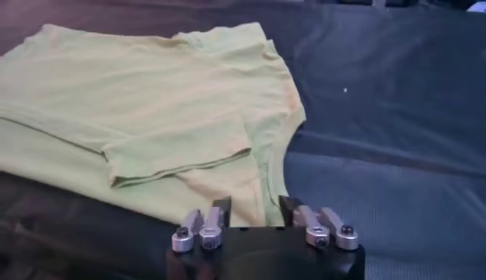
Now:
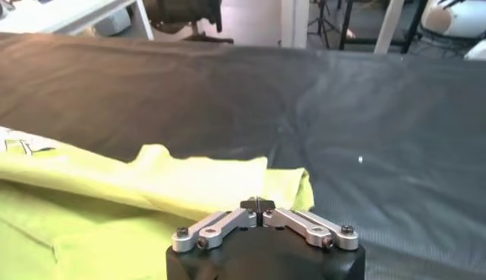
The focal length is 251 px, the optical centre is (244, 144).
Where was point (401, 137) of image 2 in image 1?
[382, 73]
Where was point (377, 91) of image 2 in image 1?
[365, 38]
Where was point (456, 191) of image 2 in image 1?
[420, 112]
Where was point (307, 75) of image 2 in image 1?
[304, 24]
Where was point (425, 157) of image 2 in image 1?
[400, 89]
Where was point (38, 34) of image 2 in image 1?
out of view
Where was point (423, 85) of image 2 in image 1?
[406, 32]
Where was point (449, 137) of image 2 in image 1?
[421, 73]
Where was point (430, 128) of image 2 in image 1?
[407, 67]
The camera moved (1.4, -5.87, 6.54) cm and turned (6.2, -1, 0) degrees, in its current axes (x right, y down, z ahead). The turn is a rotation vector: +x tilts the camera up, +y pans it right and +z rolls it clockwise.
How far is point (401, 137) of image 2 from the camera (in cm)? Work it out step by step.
Match in image 1: (382, 73)
Lens distortion: small
Corrected for the turn = (382, 73) rotated by (-6.2, 1, 0) degrees = (384, 101)
Parallax in y = 101 - 137 = -36 px
Pixels from centre = 101 - 144 = -43 px
Depth = (focal length · move down - pixels from centre · move ahead) / parallax = (251 · (-5.87) - (-43) · 6.54) / (-36) = (-1473.37 - (-281.22)) / (-36) = -1192.15 / (-36) = 33.1 cm
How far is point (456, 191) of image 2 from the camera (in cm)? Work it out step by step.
Match in image 1: (420, 112)
Lens distortion: small
Corrected for the turn = (420, 112) rotated by (-6.2, 1, 0) degrees = (425, 139)
Parallax in y = 139 - 191 = -52 px
Pixels from centre = 139 - 144 = -5 px
Depth = (focal length · move down - pixels from centre · move ahead) / parallax = (251 · (-5.87) - (-5) · 6.54) / (-52) = (-1473.37 - (-32.7)) / (-52) = -1440.67 / (-52) = 27.7 cm
